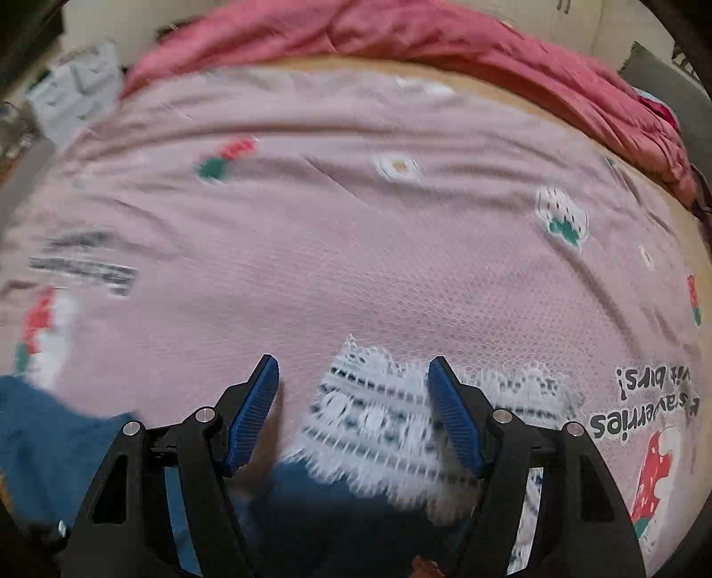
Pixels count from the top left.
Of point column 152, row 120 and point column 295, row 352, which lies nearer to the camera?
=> point column 295, row 352
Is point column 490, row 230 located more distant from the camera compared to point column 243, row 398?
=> Yes.
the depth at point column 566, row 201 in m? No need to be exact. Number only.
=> 0.18
